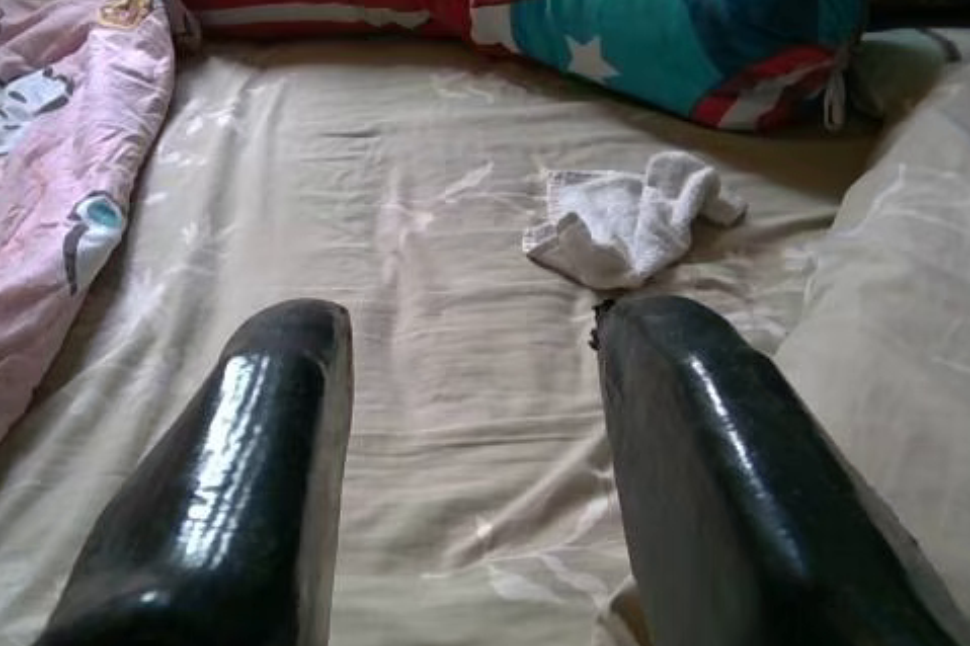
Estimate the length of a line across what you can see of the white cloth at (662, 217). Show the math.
Physical size ≈ 19.8 cm
Opposite edges: (524, 241), (744, 204)
Apparent size = √((744 − 524)² + (241 − 204)²) = 223 px
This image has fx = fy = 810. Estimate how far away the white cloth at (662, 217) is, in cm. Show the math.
Depth = focal length × physical size / apparent size = 810 × 19.8 / 223 = 71.9 cm
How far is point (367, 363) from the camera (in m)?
0.597
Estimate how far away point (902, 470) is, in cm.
35.7
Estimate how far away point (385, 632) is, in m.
0.428
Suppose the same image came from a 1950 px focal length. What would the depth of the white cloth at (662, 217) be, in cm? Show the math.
Depth = focal length × physical size / apparent size = 1950 × 19.8 / 223 = 173.1 cm
